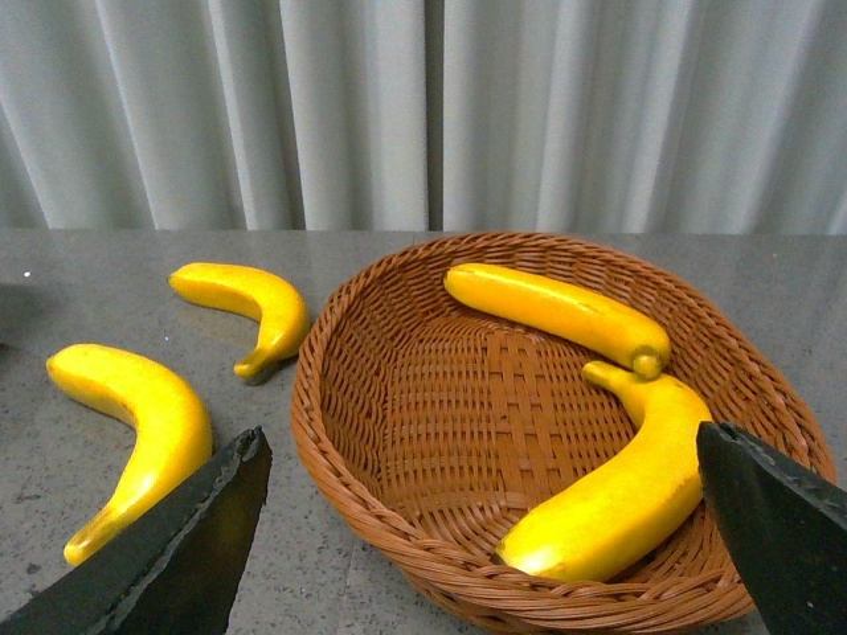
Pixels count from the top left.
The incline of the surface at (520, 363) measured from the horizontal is 2°.
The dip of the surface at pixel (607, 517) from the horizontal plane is 12°.
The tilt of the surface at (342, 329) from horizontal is 68°.
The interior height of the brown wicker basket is 6 cm.
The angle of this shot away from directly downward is 61°.
